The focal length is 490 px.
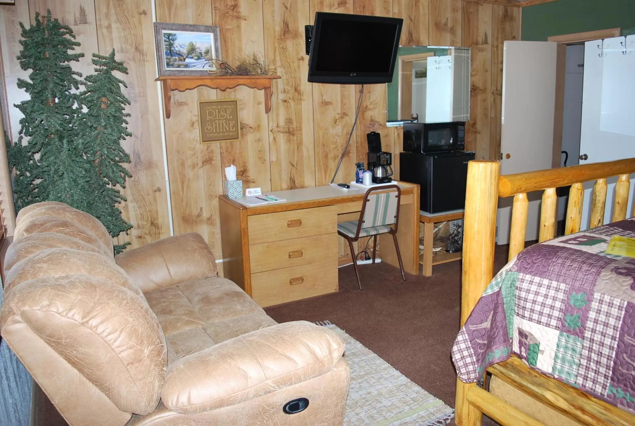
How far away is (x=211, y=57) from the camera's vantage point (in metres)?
3.48

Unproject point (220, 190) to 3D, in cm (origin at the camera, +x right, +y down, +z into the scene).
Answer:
(-72, -17, 368)

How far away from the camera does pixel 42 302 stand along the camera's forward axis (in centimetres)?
117

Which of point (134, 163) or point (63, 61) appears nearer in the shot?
point (63, 61)

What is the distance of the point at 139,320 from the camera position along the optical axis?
133 cm

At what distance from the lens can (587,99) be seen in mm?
4223

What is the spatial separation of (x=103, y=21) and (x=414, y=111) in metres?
2.57

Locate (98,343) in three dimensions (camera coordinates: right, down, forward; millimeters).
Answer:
(-550, 327, 1238)

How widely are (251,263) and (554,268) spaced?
80.3 inches

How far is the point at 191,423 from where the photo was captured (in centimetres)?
142

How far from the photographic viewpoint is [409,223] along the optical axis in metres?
3.95

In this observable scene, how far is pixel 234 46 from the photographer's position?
3.57 m

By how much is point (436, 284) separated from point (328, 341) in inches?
92.8

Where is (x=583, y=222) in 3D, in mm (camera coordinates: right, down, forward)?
(2219, 76, 4109)

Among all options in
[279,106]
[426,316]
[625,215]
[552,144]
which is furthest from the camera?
[552,144]

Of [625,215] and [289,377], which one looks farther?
[625,215]

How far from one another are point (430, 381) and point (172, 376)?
1463mm

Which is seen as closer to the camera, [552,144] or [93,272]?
[93,272]

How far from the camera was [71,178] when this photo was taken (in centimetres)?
275

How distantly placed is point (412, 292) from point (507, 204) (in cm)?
161

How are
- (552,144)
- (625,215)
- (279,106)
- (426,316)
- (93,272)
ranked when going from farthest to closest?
(552,144) → (279,106) → (426,316) → (625,215) → (93,272)

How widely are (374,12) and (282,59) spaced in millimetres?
916

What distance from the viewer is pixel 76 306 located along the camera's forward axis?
120cm
